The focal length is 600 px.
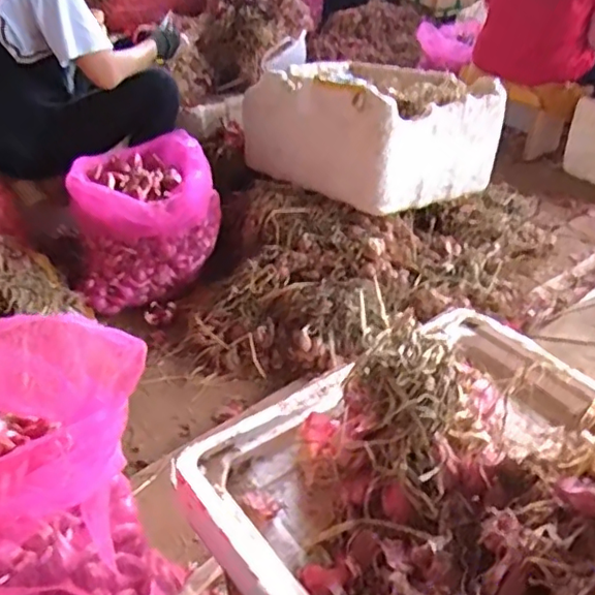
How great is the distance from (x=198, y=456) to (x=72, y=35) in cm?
128.5

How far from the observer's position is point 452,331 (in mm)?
710

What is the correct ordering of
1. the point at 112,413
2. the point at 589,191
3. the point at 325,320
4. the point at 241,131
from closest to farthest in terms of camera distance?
the point at 112,413 < the point at 325,320 < the point at 241,131 < the point at 589,191

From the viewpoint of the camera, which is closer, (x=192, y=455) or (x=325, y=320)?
(x=192, y=455)

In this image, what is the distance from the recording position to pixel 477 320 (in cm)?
72.0

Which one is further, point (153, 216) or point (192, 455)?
point (153, 216)

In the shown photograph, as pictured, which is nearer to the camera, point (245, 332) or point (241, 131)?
point (245, 332)

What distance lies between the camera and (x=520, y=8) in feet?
6.39

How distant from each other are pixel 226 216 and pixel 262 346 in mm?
435

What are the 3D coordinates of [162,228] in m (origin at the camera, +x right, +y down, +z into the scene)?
(-0.293, -0.149, 1.296)

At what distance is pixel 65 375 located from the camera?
0.48 metres

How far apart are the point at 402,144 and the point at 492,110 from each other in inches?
11.68

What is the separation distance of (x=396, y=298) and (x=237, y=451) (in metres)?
0.81

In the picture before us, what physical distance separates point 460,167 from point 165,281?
2.484 feet

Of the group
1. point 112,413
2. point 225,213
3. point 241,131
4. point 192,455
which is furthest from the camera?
point 241,131

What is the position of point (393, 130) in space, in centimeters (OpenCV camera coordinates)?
(20.8, -36.4, 130.2)

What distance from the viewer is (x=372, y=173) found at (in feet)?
4.43

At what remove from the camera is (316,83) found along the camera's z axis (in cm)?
142.4

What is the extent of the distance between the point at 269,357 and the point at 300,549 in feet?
2.58

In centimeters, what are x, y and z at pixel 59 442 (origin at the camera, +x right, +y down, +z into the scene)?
(-16.8, 10.3, 42.2)

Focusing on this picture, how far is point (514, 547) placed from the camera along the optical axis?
1.416 ft

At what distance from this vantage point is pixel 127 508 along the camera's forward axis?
21.68 inches

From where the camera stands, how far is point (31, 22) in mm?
1380
